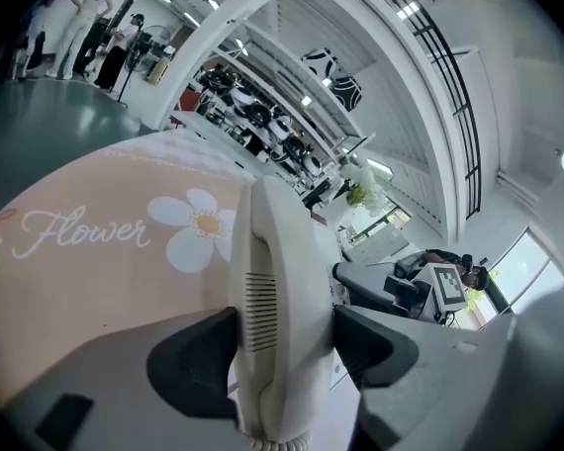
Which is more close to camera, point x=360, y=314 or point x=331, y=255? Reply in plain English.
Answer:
I'd say point x=360, y=314.
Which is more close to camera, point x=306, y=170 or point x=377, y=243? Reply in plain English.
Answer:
I'd say point x=306, y=170.
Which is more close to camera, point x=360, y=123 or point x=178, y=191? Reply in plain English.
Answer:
I'd say point x=178, y=191.
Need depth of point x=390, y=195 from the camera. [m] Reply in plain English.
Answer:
It's about 4.15 meters away.
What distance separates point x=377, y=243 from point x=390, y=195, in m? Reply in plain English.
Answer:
1.94 meters or so.
